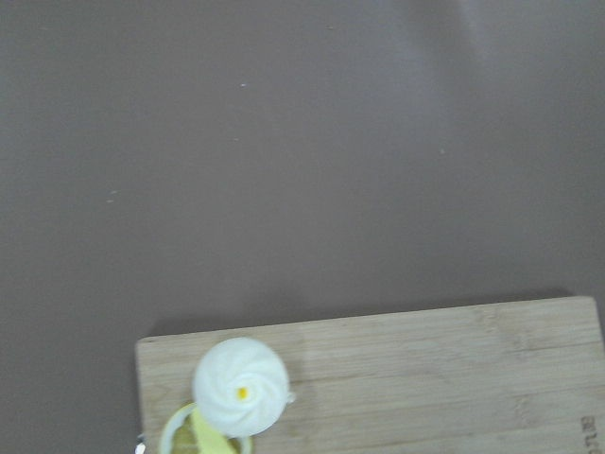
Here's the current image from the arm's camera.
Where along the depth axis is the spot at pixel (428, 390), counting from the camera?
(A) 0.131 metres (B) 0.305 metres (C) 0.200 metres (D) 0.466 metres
(B) 0.305 metres

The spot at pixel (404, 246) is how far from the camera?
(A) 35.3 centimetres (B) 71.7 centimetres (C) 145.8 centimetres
(A) 35.3 centimetres

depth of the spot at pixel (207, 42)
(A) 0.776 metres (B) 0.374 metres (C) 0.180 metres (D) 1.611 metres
(B) 0.374 metres

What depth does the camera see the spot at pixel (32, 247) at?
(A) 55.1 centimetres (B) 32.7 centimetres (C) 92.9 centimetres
(B) 32.7 centimetres

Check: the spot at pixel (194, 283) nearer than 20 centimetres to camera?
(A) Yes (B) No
(B) No

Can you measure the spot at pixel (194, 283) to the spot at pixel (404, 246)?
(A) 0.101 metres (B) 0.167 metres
(B) 0.167 metres

